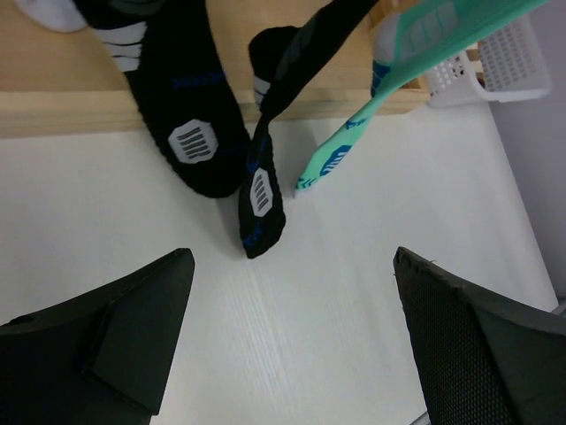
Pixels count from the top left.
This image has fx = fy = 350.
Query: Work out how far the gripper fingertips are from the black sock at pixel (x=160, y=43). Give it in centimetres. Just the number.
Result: 19.9
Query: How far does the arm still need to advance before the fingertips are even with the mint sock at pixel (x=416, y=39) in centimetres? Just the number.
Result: 23.5
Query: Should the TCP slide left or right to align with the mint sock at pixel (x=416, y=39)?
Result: right
